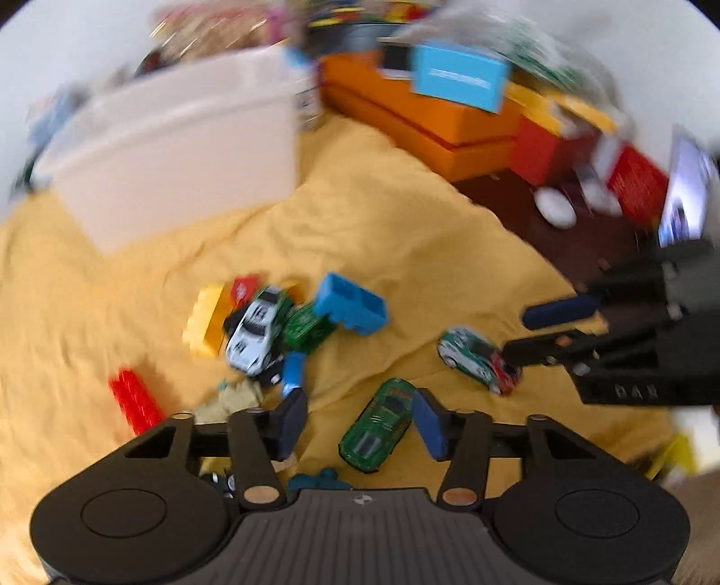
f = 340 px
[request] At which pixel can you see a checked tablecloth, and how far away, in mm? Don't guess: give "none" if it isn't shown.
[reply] none
[request] Who's farther from the camera here, the white car or point (x=310, y=231)? Don't guess: give "none" if it isn't shown.
[reply] Point (x=310, y=231)
[request] Can you measure the dark green toy car at (x=378, y=425) to point (x=340, y=163), in mm? Don't guess: give "none" if it isn't shown.
[reply] ~292 millimeters
